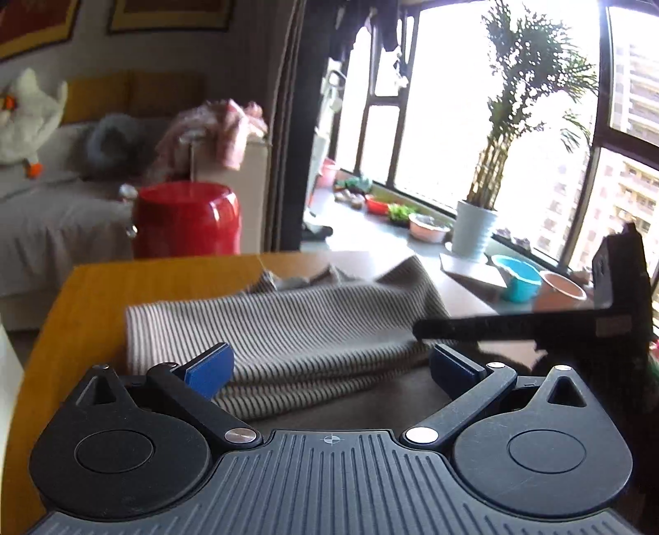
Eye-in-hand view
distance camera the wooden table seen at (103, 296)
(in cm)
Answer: About 26.7 cm.
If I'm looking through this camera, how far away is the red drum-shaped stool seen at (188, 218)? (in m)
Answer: About 0.529 m.
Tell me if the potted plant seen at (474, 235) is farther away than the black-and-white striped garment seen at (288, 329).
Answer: Yes.
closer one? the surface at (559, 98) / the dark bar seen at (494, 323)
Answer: The dark bar seen at (494, 323).
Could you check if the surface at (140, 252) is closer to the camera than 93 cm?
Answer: Yes.
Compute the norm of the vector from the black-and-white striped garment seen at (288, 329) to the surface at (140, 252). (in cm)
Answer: About 46.4 cm.
